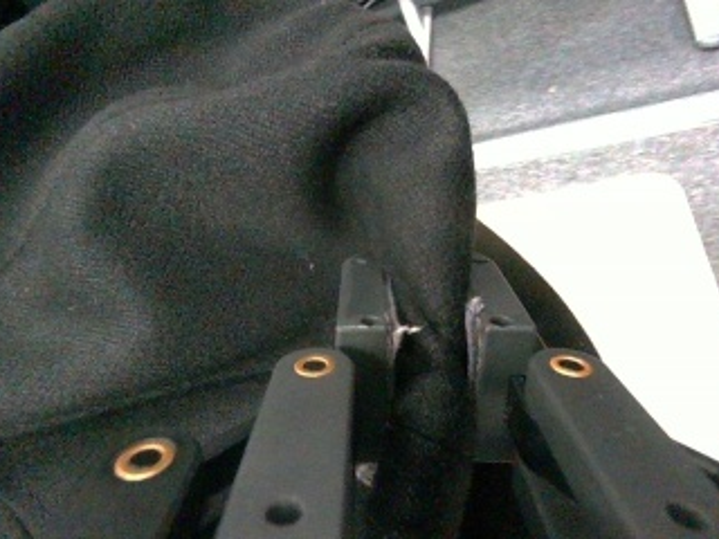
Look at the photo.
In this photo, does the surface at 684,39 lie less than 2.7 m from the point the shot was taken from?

Yes.

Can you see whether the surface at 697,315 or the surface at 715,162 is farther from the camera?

surface at 715,162

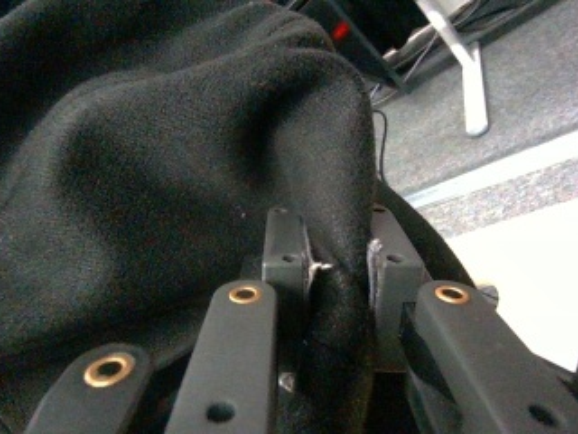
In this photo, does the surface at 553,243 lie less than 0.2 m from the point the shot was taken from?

No.

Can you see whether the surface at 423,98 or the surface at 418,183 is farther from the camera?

surface at 423,98

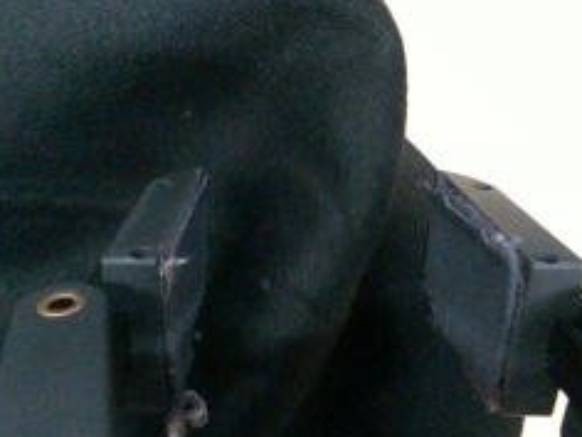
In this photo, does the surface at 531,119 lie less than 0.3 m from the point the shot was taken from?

Yes.

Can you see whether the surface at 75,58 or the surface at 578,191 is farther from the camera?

surface at 578,191

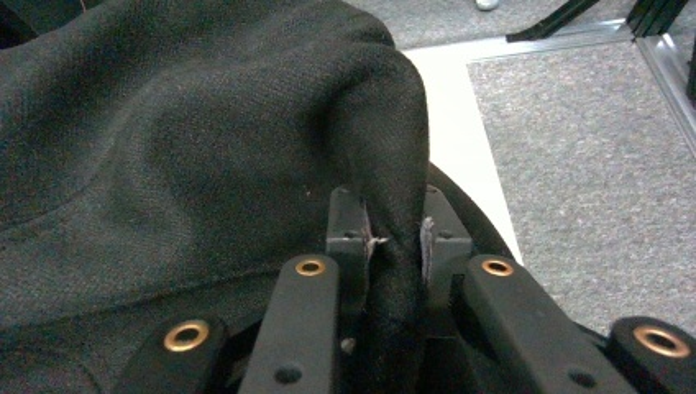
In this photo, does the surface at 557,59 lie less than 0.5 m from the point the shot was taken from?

No.

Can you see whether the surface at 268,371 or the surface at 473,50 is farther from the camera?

surface at 473,50

